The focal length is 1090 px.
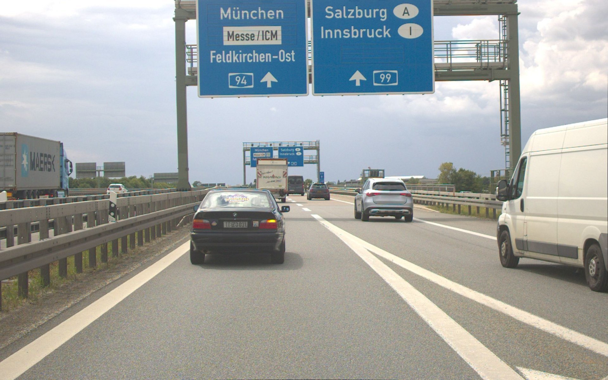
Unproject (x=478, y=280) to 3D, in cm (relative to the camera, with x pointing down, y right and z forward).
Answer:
(142, 268, 1644)

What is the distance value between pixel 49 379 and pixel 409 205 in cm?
3146

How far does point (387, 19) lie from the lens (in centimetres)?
4681

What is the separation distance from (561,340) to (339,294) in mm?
4476

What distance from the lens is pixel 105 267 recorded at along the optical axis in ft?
61.1

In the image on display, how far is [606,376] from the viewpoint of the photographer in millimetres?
8580

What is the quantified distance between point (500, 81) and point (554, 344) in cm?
3869

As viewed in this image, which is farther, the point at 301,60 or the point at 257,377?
the point at 301,60

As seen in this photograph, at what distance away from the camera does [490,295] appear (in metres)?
14.3

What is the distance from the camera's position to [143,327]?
1109 cm

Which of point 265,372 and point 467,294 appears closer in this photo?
point 265,372

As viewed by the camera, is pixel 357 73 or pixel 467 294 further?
pixel 357 73

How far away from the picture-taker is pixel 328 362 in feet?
29.4

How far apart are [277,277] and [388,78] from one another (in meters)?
31.0

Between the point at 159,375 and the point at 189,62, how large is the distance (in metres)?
39.3

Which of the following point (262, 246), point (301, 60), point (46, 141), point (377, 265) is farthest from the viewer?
point (46, 141)

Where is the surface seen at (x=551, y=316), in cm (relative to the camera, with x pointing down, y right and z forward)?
(145, 281, 1221)

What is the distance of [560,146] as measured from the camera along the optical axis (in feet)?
55.6

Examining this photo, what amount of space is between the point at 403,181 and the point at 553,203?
73.5 ft

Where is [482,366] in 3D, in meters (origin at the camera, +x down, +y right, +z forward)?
(1.46, 1.47, 8.87)

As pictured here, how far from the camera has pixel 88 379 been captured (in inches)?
328

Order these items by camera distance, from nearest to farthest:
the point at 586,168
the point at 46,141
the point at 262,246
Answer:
the point at 586,168
the point at 262,246
the point at 46,141

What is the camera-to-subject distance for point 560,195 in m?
16.7
